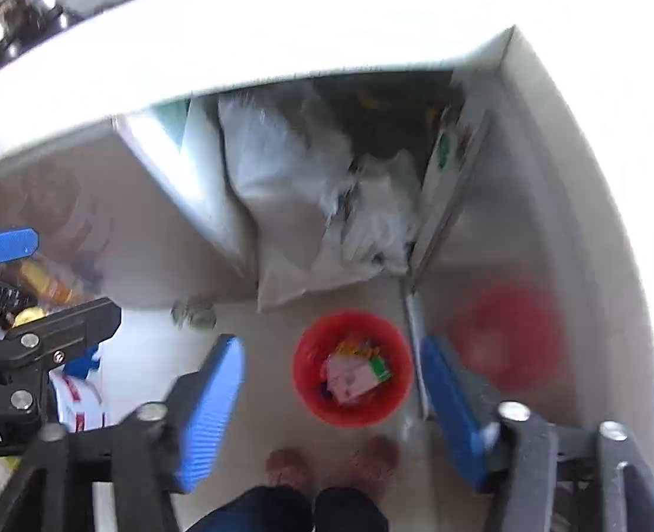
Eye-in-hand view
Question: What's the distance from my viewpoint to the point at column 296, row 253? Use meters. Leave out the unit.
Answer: 0.782

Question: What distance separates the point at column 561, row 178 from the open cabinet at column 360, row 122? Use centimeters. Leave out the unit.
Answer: 42.7

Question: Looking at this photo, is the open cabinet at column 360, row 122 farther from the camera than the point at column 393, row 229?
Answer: No

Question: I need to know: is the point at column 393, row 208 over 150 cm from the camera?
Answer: No

